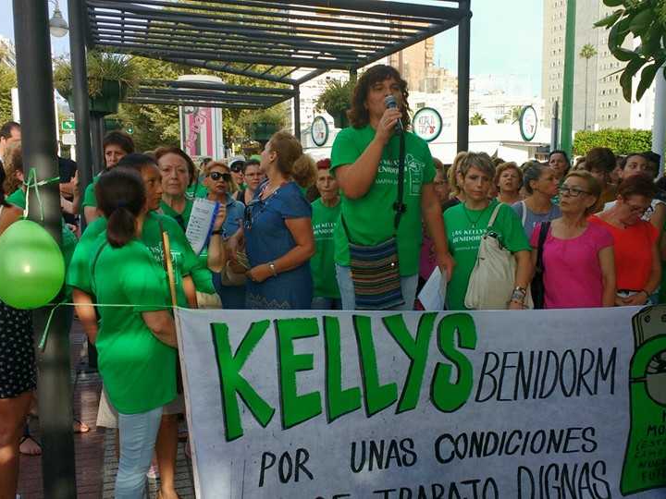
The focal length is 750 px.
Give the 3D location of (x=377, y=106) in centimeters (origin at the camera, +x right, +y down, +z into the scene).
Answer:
(22, -70, 363)

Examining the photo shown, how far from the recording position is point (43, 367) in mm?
2784

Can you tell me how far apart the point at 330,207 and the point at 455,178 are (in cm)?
100

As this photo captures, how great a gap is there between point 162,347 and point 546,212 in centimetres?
324

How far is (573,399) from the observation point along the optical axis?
3258 mm

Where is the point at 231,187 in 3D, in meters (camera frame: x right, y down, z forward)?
(-0.85, -0.53, 6.34)

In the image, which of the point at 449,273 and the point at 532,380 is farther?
the point at 449,273

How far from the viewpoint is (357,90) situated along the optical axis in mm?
3702

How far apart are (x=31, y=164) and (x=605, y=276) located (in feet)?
9.54

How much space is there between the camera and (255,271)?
4210 mm

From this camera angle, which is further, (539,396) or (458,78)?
(458,78)

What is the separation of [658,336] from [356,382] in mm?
1437

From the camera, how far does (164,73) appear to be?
85.8 ft

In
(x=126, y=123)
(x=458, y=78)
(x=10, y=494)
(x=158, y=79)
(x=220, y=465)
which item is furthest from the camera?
(x=126, y=123)

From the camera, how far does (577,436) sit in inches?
129

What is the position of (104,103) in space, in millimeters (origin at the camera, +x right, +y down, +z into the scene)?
(-2595, -1665, 8624)

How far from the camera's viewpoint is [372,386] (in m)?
3.03

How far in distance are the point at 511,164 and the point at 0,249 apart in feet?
14.0

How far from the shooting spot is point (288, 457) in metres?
2.94

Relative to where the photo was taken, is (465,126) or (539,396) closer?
(539,396)

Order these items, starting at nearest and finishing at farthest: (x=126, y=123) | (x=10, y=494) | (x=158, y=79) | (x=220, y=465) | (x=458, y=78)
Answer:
(x=220, y=465), (x=10, y=494), (x=458, y=78), (x=158, y=79), (x=126, y=123)

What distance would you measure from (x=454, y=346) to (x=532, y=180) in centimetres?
263

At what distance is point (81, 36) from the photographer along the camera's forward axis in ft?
21.3
